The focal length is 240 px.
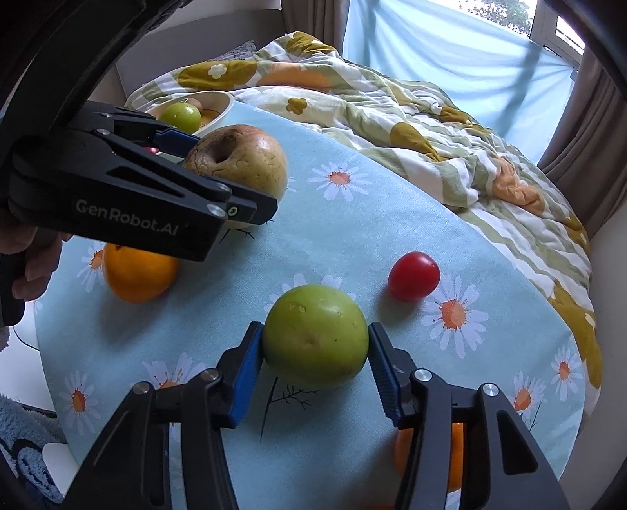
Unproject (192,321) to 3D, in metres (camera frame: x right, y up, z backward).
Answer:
(-0.078, -0.034, -0.139)

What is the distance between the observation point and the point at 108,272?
108 mm

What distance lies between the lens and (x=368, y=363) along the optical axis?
0.429 ft

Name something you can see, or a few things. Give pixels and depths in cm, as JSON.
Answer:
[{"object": "small red fruit", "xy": [413, 275], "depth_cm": 13.6}, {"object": "green apple", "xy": [315, 335], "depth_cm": 9.2}]

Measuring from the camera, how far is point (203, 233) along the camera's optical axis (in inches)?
2.74

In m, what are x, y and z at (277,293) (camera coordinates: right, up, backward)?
(-0.023, -0.016, -0.151)

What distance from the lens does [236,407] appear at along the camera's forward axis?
0.221 ft

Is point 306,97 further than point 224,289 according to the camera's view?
Yes

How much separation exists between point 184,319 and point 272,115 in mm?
277

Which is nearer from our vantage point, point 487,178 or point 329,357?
point 329,357

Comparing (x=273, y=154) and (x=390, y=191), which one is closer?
(x=273, y=154)

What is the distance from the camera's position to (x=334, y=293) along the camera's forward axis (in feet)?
0.353

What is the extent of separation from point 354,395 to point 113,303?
18.7cm

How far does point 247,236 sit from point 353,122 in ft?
1.900

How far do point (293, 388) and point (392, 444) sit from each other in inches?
2.67

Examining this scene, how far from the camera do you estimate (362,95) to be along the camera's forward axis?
2.202 ft

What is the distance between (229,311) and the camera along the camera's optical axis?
5.66 inches

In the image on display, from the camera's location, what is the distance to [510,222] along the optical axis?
45.7 cm
